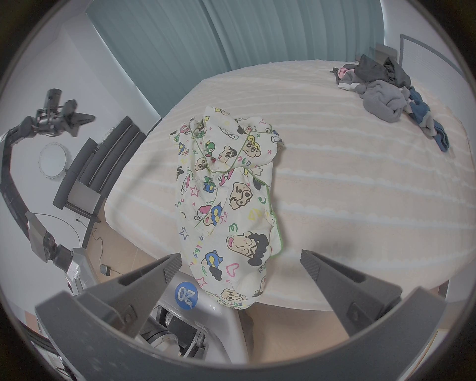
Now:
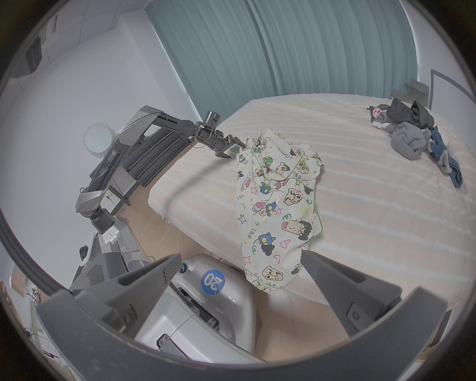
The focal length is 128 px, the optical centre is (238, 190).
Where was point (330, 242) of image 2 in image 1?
[301, 249]
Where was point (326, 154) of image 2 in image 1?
[286, 125]
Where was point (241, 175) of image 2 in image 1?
[180, 171]
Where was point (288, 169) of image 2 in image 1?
[234, 154]
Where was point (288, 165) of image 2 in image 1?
[234, 148]
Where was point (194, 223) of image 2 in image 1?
[143, 241]
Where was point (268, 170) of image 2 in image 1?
[213, 159]
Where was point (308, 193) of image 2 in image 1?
[258, 188]
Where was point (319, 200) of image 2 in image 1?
[281, 189]
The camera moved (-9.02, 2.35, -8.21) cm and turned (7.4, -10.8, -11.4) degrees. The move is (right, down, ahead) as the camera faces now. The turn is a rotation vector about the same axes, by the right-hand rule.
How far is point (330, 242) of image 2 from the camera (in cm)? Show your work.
In image 1: (301, 249)
Lens distortion: too large to triangulate
Depth by eye ≈ 22.6 cm
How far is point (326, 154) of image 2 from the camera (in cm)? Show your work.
In image 1: (286, 125)
Lens distortion: too large to triangulate
Depth by eye ≈ 38.9 cm
